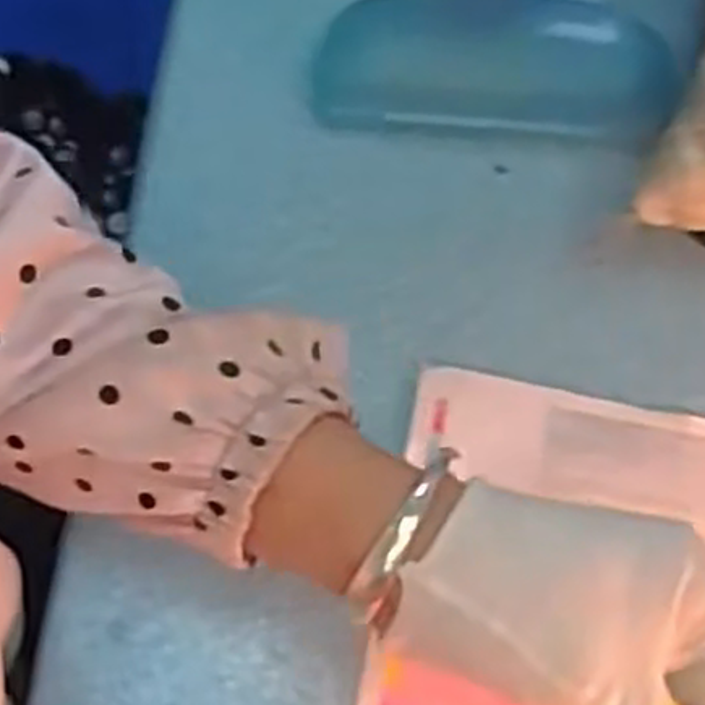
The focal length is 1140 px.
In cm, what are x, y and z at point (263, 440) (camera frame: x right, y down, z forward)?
(-2.6, 2.6, 33.1)

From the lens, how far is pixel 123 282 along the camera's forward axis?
1.168 ft

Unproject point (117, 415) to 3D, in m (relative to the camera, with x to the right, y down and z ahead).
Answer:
(-0.070, 0.019, 0.333)

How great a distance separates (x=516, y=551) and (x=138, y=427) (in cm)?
11.4

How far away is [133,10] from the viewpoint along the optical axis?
1.146 m

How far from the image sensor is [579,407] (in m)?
0.474

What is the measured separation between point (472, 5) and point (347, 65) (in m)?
0.061

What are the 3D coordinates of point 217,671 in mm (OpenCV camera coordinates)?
(-51, 120, 421)

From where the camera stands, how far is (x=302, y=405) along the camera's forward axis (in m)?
0.336

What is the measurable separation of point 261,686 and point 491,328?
0.173 metres

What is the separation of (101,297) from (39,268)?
0.020m

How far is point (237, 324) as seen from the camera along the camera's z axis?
34.3cm

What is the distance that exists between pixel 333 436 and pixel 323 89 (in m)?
0.212

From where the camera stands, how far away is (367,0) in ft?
1.699

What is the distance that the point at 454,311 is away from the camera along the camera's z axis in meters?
0.484

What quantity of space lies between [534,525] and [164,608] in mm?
166

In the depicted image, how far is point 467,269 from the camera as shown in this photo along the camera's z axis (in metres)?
0.490

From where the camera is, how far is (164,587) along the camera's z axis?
43.1cm
